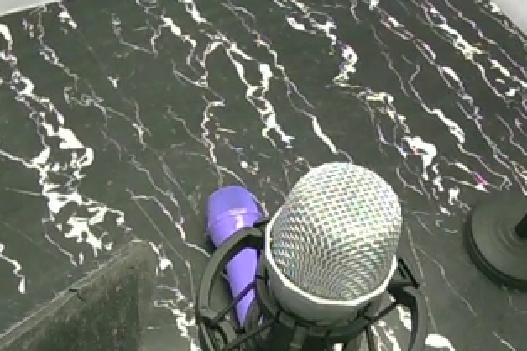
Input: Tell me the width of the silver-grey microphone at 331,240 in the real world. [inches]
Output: 1.9in
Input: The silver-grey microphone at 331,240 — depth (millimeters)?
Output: 216mm
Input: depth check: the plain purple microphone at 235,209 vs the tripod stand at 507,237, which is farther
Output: The tripod stand
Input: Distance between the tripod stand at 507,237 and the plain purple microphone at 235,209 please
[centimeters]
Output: 27.4cm
